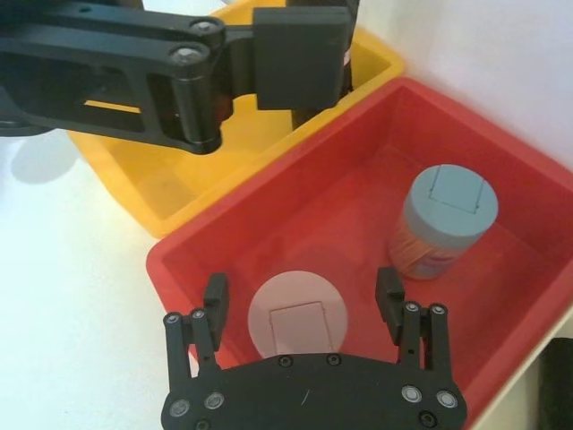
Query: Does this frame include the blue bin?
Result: No
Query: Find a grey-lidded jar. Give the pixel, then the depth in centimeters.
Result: (444, 220), 19.8 centimetres
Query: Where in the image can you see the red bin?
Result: (205, 233)
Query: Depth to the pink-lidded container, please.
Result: 17.5 centimetres
